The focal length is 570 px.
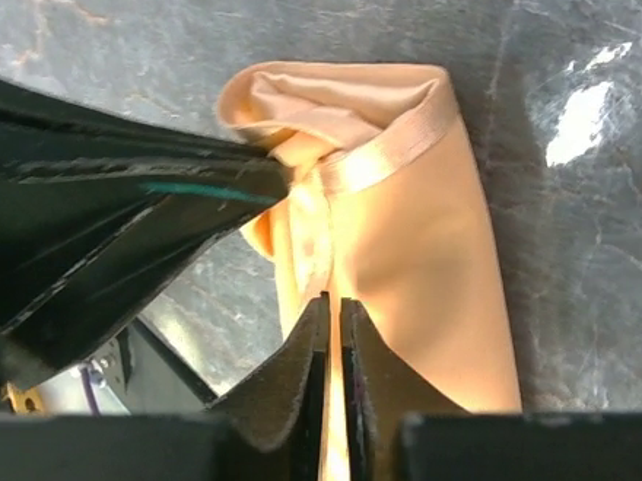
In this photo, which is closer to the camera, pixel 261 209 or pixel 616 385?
pixel 616 385

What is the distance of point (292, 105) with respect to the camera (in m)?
0.16

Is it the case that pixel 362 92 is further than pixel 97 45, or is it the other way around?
pixel 97 45

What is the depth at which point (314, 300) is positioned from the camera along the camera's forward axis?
14.3 centimetres

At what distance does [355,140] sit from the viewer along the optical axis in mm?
139

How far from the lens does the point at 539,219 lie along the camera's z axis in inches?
5.23

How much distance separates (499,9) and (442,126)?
27 mm

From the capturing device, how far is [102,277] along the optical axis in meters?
0.15

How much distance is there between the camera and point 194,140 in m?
0.15

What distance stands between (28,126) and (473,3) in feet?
0.33

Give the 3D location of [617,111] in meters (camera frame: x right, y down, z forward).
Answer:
(0.059, -0.026, 0.110)

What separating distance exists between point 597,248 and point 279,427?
0.09 metres

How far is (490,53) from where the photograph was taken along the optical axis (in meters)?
0.13

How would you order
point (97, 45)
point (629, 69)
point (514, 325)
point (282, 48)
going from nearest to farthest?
point (629, 69)
point (514, 325)
point (282, 48)
point (97, 45)

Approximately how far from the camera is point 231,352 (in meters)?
0.29

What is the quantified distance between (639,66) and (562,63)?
0.01 metres

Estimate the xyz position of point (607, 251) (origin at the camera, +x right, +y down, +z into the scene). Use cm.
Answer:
(6.3, 0.2, 12.3)

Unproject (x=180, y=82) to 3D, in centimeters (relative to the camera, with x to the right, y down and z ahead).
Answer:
(-5.5, -6.3, 22.6)

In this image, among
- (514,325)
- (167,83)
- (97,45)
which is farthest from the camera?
(97,45)

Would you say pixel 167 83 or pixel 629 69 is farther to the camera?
pixel 167 83

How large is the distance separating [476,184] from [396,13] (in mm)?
47

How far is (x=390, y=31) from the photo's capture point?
0.471 ft

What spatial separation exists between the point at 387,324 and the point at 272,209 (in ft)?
0.17
